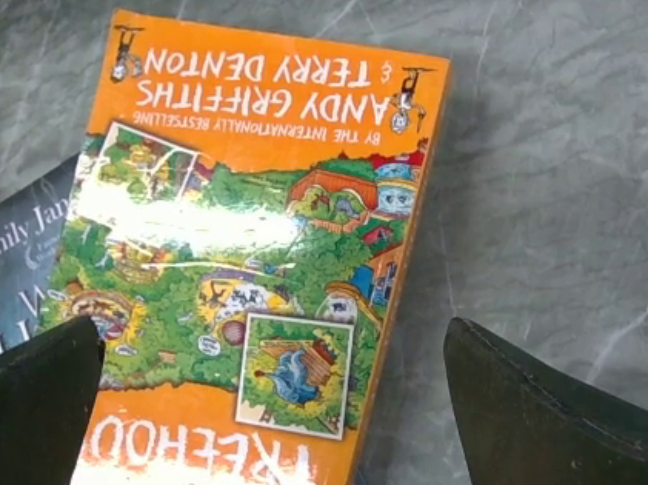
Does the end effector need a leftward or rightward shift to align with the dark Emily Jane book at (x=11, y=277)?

left

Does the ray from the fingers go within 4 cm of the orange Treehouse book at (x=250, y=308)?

No

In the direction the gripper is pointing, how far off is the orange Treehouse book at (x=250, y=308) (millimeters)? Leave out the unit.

42

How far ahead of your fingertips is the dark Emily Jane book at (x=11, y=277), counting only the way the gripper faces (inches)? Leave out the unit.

3.5

